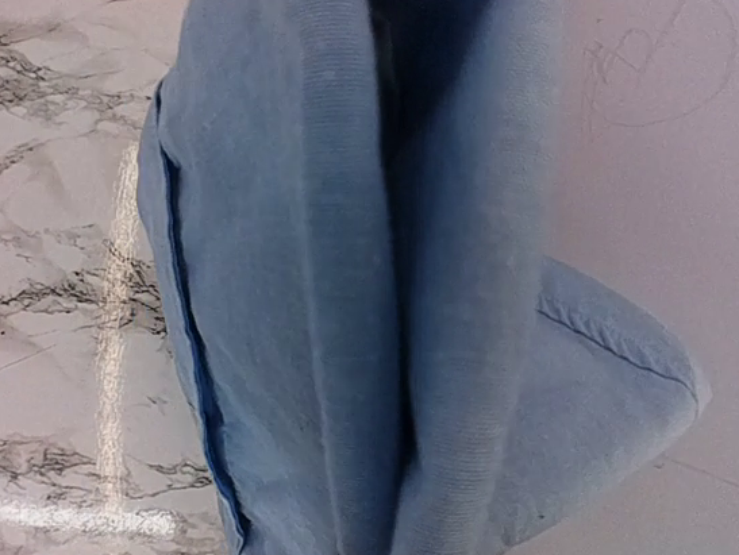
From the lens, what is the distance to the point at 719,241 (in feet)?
0.788

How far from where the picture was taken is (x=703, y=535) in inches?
8.33

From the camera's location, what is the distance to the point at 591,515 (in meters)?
0.295

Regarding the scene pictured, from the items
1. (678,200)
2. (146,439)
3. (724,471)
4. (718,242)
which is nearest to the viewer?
(724,471)

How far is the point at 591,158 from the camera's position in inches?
13.70

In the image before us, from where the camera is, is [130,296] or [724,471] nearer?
[724,471]

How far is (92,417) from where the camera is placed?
0.905 feet

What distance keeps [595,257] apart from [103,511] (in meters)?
0.420

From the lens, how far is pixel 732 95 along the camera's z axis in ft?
0.753

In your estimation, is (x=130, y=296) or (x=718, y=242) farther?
(x=130, y=296)

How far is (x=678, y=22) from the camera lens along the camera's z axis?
0.872 feet

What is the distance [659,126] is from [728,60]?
0.249ft

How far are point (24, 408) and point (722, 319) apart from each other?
1.524ft

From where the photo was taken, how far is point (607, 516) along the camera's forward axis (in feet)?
0.926

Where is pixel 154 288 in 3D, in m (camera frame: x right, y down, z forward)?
(-0.148, 0.007, 0.298)

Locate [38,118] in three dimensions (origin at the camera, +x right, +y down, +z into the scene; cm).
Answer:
(-23.6, -11.4, 26.1)

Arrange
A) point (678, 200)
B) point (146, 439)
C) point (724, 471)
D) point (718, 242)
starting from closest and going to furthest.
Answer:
point (724, 471) → point (718, 242) → point (678, 200) → point (146, 439)

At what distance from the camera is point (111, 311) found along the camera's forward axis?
28.6cm

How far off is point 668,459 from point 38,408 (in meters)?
0.430

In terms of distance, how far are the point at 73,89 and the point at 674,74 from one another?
44.1cm

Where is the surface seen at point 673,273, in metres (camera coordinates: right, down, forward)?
(0.206, -0.003, 0.271)

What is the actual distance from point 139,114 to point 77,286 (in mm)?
130
